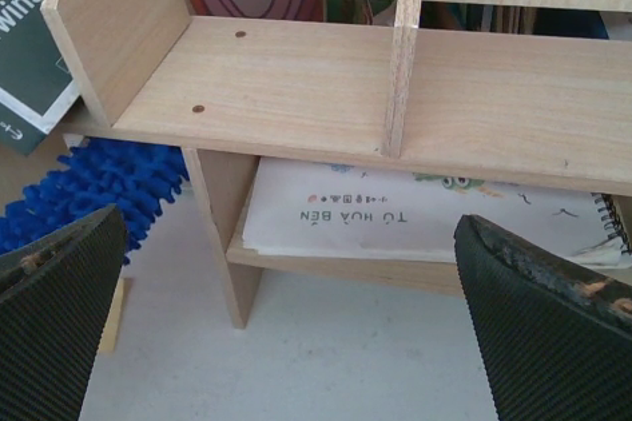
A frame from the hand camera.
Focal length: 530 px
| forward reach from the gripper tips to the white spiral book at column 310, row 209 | 16.4 centimeters |
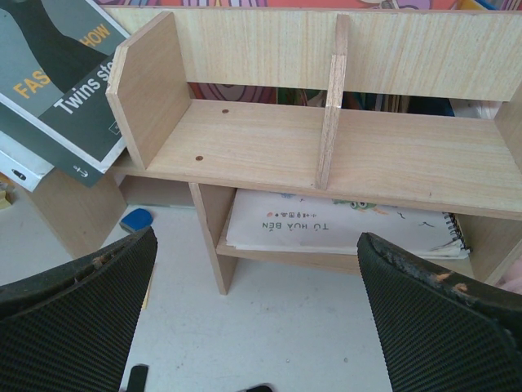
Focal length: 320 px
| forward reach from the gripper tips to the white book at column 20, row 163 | 12.4 centimeters |
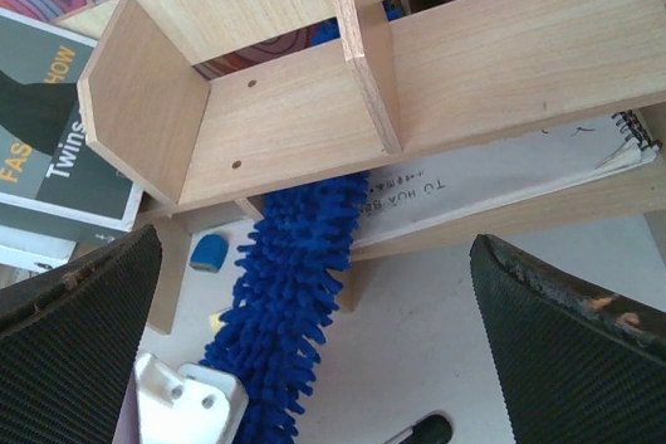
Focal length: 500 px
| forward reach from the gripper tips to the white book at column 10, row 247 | 11.3 centimeters |
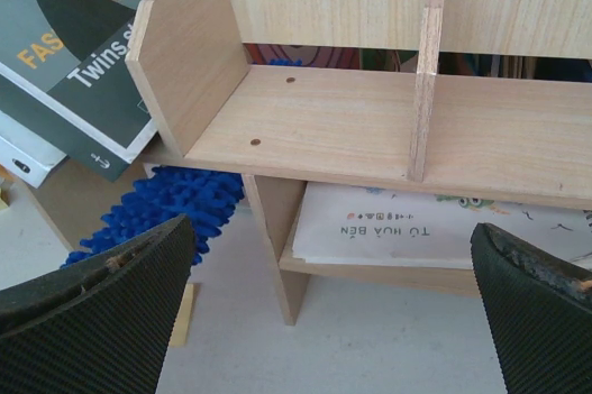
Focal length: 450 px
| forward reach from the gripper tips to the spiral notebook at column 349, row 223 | 16.3 centimeters |
